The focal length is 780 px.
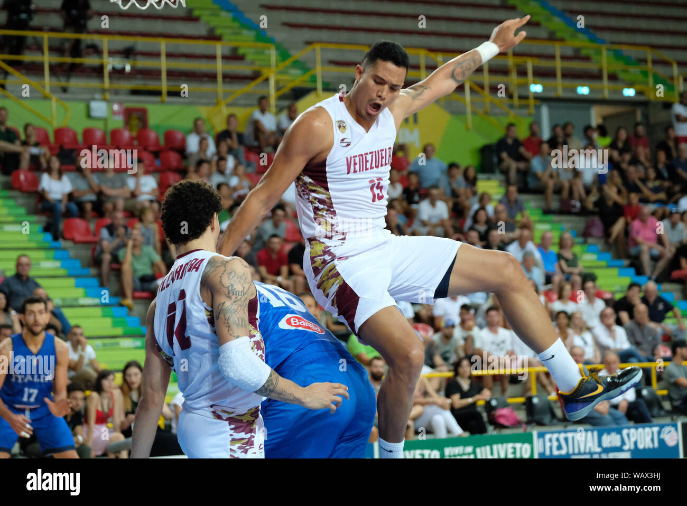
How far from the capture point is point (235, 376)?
106 inches

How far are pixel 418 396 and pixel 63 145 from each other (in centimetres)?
600

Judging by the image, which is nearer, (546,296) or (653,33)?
(546,296)

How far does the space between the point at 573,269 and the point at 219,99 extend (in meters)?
5.68

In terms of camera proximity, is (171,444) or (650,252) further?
(650,252)

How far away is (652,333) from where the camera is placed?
9.72 m

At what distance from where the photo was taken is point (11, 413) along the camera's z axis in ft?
19.7

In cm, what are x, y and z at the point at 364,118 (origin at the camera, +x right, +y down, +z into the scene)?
(10, -62, 358)

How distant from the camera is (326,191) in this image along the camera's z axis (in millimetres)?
3570

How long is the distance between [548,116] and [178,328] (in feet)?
42.1

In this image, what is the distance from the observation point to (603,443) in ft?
26.0

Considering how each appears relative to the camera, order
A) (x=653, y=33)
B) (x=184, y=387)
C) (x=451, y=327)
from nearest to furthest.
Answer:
(x=184, y=387) < (x=451, y=327) < (x=653, y=33)

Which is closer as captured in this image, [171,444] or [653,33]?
[171,444]

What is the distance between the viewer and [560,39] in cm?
1597

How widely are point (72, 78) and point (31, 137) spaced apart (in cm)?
229

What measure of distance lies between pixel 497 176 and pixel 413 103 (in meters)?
9.36

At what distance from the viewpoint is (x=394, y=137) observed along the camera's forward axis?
3.76m

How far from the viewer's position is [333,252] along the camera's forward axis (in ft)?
11.5

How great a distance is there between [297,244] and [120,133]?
11.2ft

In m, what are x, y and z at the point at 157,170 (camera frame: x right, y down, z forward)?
(-2.54, -1.12, 10.61)

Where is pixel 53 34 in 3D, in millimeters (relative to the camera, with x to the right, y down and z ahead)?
(-3856, -2914, 10320)

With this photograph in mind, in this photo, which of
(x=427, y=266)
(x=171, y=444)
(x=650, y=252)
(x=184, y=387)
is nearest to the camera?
(x=184, y=387)

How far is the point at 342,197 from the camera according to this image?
3.57 m
